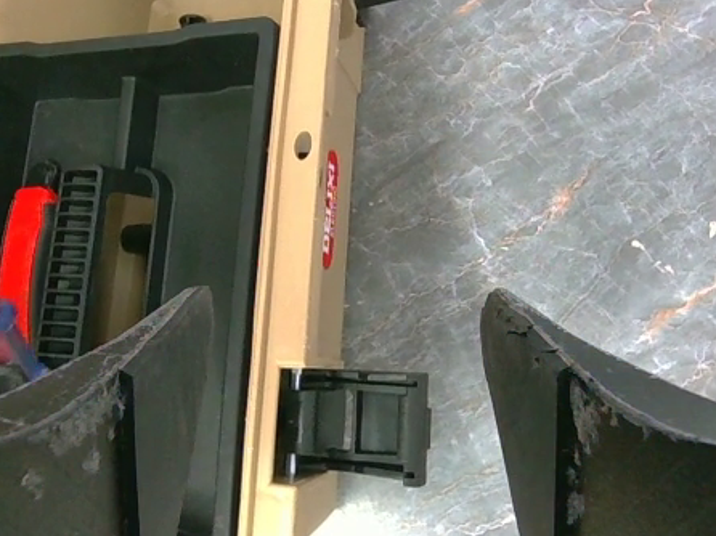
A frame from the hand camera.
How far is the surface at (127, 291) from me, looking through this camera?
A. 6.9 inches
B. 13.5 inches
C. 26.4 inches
B
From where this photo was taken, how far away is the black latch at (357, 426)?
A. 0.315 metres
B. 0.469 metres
A
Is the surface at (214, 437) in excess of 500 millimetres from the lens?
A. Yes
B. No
B
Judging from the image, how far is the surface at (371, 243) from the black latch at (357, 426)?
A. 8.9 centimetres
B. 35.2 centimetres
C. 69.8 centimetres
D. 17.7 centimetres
D
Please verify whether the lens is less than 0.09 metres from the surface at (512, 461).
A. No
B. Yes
A
